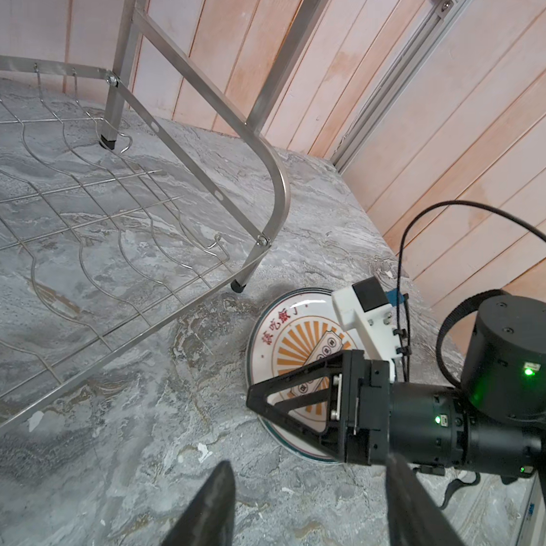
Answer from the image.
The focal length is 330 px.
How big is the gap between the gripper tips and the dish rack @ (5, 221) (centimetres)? 33.3
